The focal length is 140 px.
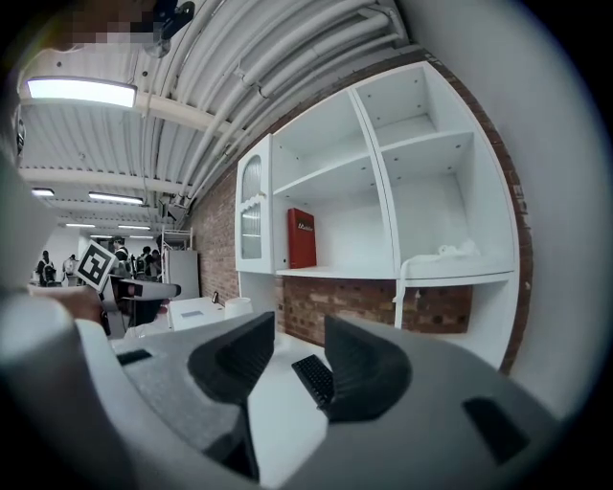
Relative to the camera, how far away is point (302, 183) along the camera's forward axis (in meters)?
0.48

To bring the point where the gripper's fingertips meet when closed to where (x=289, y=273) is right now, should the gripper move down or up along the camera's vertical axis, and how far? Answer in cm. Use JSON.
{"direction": "down", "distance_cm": 4.7}

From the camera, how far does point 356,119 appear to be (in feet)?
1.59

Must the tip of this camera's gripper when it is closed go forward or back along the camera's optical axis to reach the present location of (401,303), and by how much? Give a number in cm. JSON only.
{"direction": "forward", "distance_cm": 17.3}

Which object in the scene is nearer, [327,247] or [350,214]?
[350,214]

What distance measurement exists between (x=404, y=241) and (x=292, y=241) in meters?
0.43

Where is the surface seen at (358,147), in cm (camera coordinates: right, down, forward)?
(25.9, -44.6, 56.9)

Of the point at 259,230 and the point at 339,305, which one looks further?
the point at 339,305

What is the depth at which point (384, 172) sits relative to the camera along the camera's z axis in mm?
309

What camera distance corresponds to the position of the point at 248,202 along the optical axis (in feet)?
2.14

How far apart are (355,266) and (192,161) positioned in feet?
6.69

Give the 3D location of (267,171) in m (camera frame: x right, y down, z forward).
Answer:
(-0.146, -0.307, 0.564)

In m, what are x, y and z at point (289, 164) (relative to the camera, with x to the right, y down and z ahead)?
(-0.064, -0.406, 0.672)

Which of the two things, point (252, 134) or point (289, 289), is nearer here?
point (289, 289)

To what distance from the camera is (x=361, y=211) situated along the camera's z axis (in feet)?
1.88

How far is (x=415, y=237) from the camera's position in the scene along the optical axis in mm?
445

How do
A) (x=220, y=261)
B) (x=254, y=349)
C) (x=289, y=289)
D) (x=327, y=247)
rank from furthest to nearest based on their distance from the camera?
1. (x=220, y=261)
2. (x=289, y=289)
3. (x=327, y=247)
4. (x=254, y=349)

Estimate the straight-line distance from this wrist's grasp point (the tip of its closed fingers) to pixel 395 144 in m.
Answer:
0.43

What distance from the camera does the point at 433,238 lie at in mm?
405

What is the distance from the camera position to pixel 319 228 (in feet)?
2.31

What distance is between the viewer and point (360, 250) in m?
0.57

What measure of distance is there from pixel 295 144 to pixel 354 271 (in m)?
0.67

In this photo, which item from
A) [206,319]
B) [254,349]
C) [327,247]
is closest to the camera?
[254,349]

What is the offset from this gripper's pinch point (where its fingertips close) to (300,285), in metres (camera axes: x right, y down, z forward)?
(-0.006, 0.194, 0.742)

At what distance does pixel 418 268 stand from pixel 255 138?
66.84 inches

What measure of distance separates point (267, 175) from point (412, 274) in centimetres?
60.0

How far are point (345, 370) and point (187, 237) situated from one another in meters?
3.75
